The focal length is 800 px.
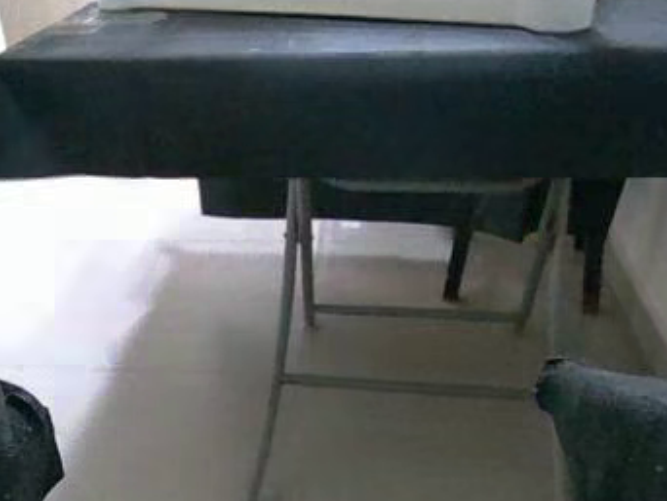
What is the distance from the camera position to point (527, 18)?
2.394 ft

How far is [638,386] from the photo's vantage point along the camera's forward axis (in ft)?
0.308

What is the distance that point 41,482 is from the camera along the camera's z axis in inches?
3.66

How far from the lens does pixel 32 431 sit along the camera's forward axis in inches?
3.60

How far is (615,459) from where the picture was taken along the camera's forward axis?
91mm

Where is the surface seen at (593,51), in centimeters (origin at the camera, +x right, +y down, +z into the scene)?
(20.0, -15.2, 66.4)

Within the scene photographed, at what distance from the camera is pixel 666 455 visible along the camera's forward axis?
0.082m

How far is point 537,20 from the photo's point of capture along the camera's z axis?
2.375 ft

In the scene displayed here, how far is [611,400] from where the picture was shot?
94mm

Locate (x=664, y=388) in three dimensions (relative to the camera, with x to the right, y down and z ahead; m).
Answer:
(0.036, 0.016, 0.092)

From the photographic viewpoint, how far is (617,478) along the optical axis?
0.090 m
